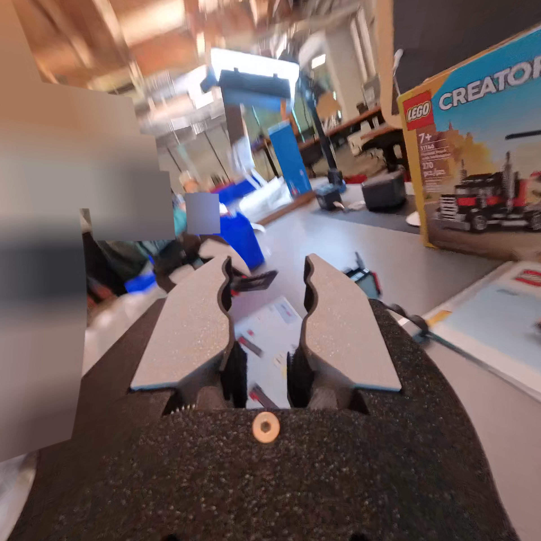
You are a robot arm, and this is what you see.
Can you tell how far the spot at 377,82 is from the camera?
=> The spot at 377,82 sits about 123.1in away.
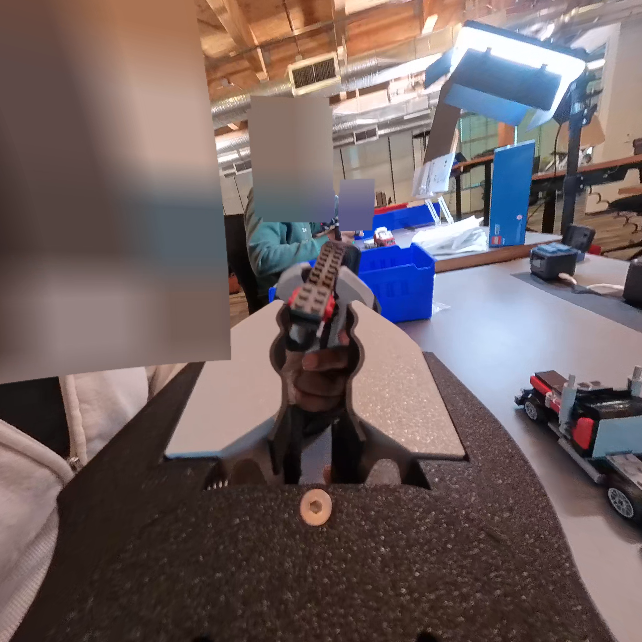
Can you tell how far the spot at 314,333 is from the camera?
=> The spot at 314,333 sits about 8.4in away.
